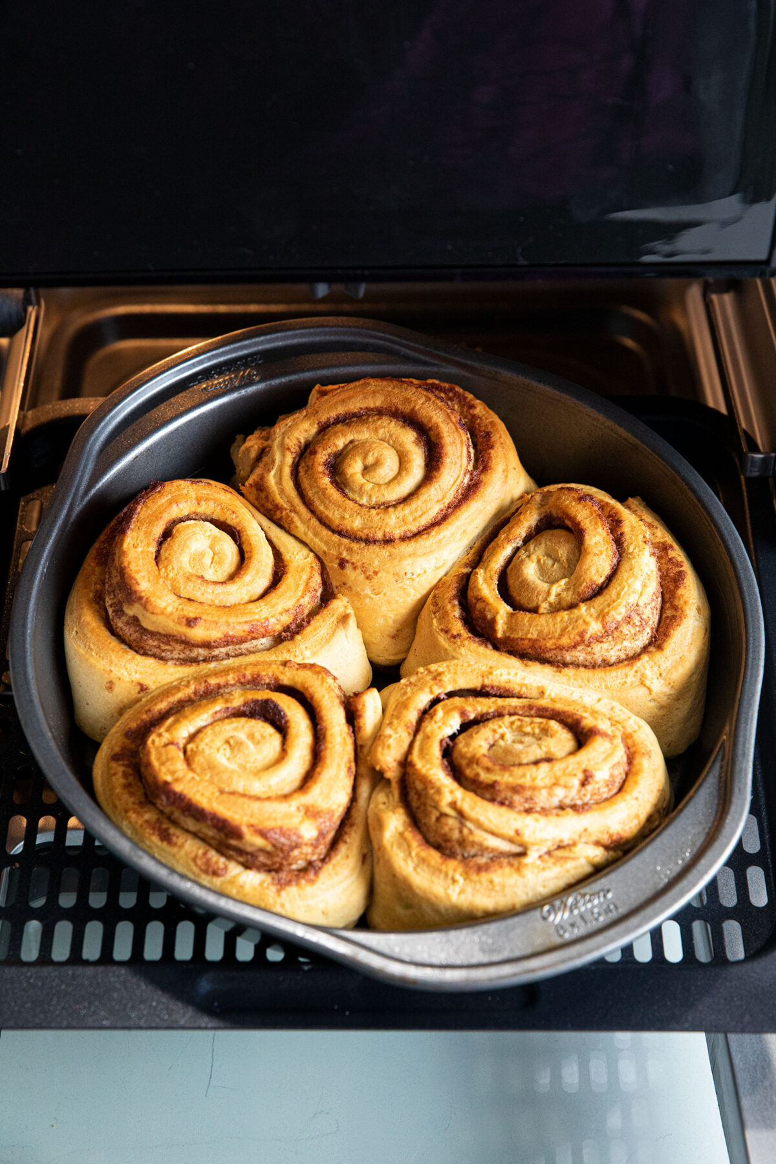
> The golden brown cinnamon roll seen at column 581, row 606 is how far from the camera? Measure in cm.
44.5
> From this vantage point, how far off is the point at column 560, row 104? Measure in cm.
39.5
> Is the point at column 227, row 533 at a shallower depth than the point at column 363, row 95? Reply YES or NO.
NO
